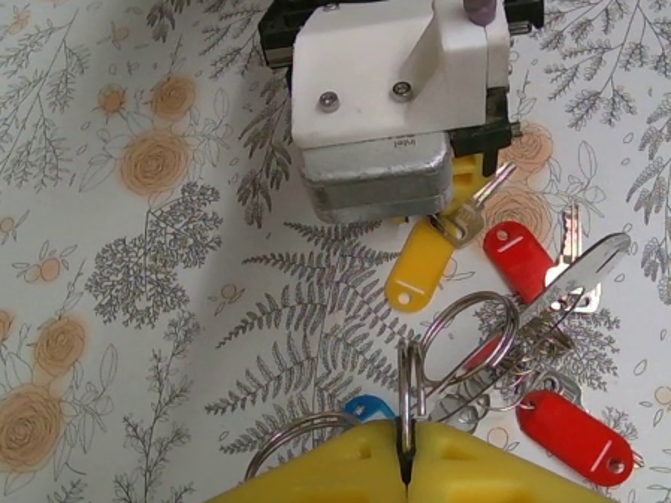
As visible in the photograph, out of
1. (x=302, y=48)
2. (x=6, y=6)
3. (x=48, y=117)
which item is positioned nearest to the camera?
(x=302, y=48)

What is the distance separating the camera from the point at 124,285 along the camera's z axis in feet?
1.014

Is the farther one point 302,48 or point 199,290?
point 199,290

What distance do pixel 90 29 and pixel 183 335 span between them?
215 millimetres

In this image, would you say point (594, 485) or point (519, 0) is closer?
point (519, 0)

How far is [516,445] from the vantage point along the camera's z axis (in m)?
0.240

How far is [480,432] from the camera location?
245 mm

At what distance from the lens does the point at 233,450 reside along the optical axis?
10.55 inches

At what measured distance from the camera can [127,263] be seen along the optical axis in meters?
0.313

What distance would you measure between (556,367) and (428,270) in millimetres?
72

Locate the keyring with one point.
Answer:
[407,396]

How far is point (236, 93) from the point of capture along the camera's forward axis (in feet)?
1.097

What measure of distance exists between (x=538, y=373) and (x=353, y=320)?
3.42 inches

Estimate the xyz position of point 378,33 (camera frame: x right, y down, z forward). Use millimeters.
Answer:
(12, -62, 164)

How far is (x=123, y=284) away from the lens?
0.310 m

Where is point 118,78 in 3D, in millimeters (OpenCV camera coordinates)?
(-128, -103, 358)

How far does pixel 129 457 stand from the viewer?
27.8 centimetres

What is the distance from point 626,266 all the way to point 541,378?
0.065m
